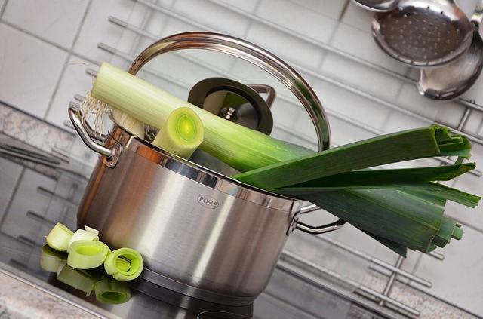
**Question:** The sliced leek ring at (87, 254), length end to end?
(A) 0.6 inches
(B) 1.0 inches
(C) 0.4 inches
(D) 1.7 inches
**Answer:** (D) 1.7 inches

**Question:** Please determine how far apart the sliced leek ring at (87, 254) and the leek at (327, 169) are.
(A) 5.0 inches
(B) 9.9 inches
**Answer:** (B) 9.9 inches

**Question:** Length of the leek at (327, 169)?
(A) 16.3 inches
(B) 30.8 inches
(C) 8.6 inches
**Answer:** (A) 16.3 inches

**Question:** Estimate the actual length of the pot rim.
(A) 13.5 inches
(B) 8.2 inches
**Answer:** (B) 8.2 inches

